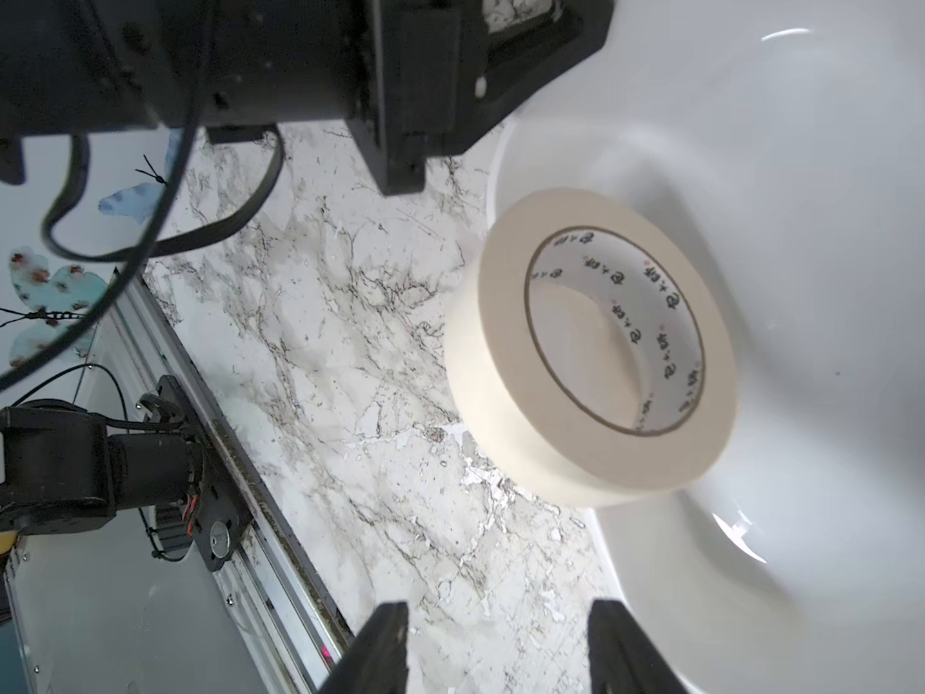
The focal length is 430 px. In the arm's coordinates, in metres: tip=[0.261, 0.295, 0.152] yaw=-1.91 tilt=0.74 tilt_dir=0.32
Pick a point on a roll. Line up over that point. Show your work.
Roll: at (584, 281)
Where the gripper would land: (627, 519)
Error right in the image ≈ 0.002 m
Error up in the image ≈ 0.095 m
Image right, in the arm's axes = (cos(yaw), sin(yaw)) = (cos(-1.91), sin(-1.91)) = (-0.333, -0.943)
Image up, in the arm's axes = (-sin(yaw), cos(yaw)) = (0.943, -0.333)
Move = error right × image right + error up × image up = 0.002 × (-0.333, -0.943) + 0.095 × (0.943, -0.333) = (0.089, -0.034) m
Target = tip + move = (0.261, 0.295) + (0.089, -0.034) = (0.350, 0.261) m
Length of the move = √(0.089² + (-0.034)²) = 0.095 m
Lined up before moving (within 0.02 m)? 0.095 ≥ 0.02, so no
